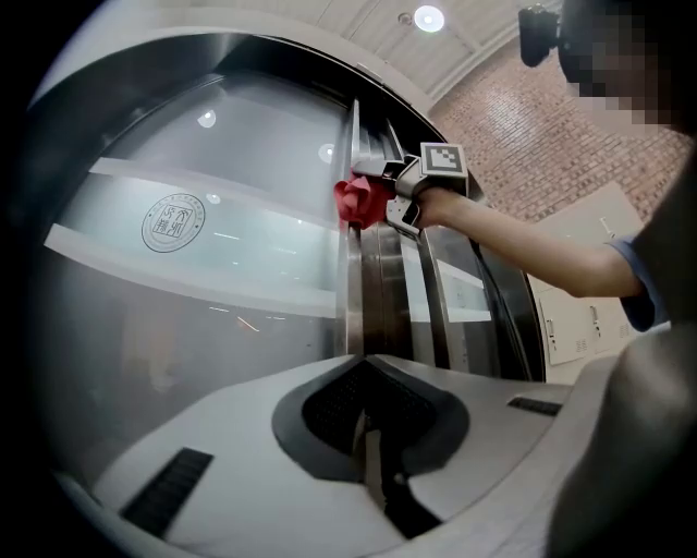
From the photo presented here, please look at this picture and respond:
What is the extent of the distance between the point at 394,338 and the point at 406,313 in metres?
0.08

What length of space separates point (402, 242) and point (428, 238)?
8.5 centimetres

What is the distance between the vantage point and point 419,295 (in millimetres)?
444

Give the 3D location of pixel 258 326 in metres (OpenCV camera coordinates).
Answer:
(-0.147, 0.076, 0.229)

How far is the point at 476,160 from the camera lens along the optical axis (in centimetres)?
141.1

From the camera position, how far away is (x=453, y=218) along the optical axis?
20.2 cm

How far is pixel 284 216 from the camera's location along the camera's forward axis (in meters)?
0.31

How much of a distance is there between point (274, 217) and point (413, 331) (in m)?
0.41

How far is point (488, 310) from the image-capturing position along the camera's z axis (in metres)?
0.73

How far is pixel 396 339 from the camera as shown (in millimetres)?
348

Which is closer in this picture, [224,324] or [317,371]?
[317,371]

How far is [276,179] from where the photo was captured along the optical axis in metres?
0.33

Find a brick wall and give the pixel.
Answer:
(523, 120)

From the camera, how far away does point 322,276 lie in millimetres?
306

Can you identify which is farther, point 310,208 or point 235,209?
point 310,208

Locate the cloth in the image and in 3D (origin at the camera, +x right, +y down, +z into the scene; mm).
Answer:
(361,203), at (12, -119, 247)

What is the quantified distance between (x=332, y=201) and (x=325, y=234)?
0.350 feet

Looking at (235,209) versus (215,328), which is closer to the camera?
(215,328)

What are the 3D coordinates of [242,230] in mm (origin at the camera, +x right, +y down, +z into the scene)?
(-200, -85, 257)
